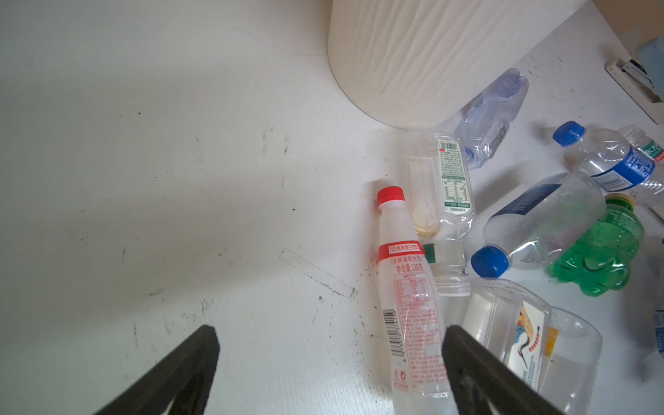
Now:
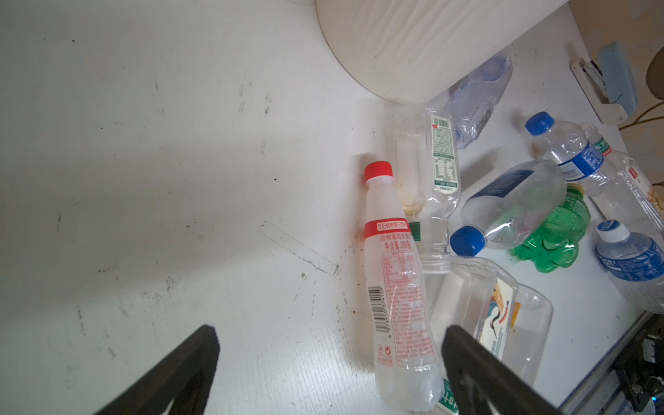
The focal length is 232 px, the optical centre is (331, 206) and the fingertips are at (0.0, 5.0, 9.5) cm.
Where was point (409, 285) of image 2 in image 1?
[422, 307]
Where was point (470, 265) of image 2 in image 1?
[494, 287]
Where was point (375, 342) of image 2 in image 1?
[391, 366]
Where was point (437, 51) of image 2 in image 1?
[438, 81]
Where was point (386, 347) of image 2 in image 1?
[401, 371]
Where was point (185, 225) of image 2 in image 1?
[217, 253]
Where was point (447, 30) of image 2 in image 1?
[444, 63]
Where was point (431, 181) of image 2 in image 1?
[441, 203]
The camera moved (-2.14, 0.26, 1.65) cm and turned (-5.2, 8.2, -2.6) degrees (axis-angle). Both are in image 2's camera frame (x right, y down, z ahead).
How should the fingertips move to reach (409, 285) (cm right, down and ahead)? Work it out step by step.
Same point in image 1: (422, 307)
Lens distortion: small
With the camera's turn undone = (422, 307) rotated by (5.2, -8.2, 2.6) degrees = (379, 282)
Parallax in x = 379 - 409 = -30 px
Pixels from centre = 379 - 331 = 48 px
Depth = (focal length · move right - pixels from centre · move ahead) / parallax = (232 · (-2.14) - 48 · 1.65) / (-30) = (-496.48 - 79.2) / (-30) = -575.68 / (-30) = 19.2 cm
Right of the camera ≈ 6.5 cm
Down from the camera ≈ 6.1 cm
Offset = (right, down, depth) - fingertips = (6.5, 6.1, 19.2) - (0.0, 5.0, 9.5) = (6.5, 1.1, 9.7) cm
Would the fingertips close on that exact spot? no
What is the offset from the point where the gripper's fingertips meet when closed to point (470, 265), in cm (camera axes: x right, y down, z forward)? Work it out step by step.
Same point in image 1: (494, 287)
Lens distortion: small
With the camera's turn undone = (494, 287) rotated by (5.2, -8.2, 2.6) degrees = (442, 264)
Parallax in x = 442 - 470 = -28 px
Pixels from centre = 442 - 331 = 111 px
Depth = (focal length · move right - pixels from centre · move ahead) / parallax = (232 · (-2.14) - 111 · 1.65) / (-28) = (-496.48 - 183.15) / (-28) = -679.63 / (-28) = 24.3 cm
Right of the camera ≈ 14.6 cm
Down from the camera ≈ 5.7 cm
Offset = (right, down, depth) - fingertips = (14.6, 5.7, 24.3) - (0.0, 5.0, 9.5) = (14.6, 0.7, 14.8) cm
Would the fingertips close on that exact spot? no
